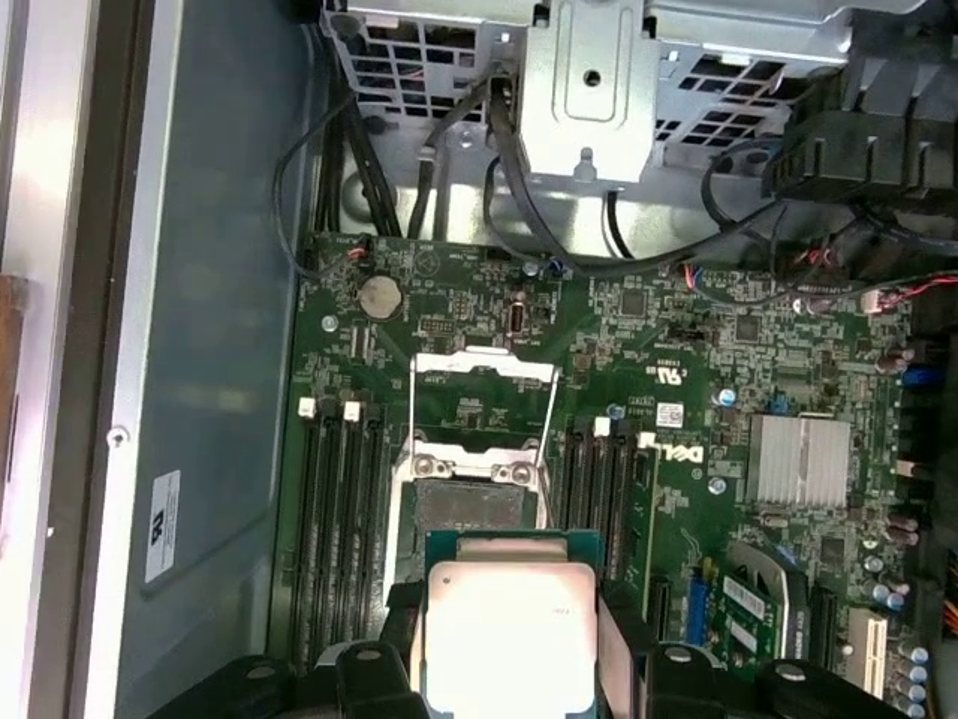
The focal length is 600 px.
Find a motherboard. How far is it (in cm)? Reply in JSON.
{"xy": [476, 388], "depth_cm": 28.8}
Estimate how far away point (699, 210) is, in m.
0.307
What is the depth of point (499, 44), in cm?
22.4
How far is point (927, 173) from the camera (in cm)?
22.0
